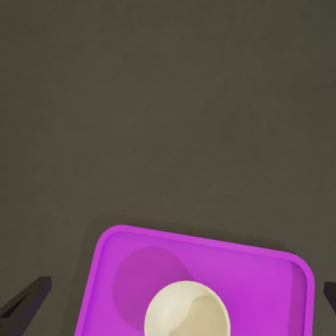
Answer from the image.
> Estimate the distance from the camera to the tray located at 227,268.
36.7 cm
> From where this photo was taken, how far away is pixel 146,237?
39.4 cm
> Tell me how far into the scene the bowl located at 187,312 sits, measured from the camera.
35.7 cm
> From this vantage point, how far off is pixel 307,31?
44.1 cm
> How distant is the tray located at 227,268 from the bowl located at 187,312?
6.4 cm
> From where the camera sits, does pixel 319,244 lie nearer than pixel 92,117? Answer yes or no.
Yes
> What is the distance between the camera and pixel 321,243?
35.9 cm
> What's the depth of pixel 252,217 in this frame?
38.1 cm
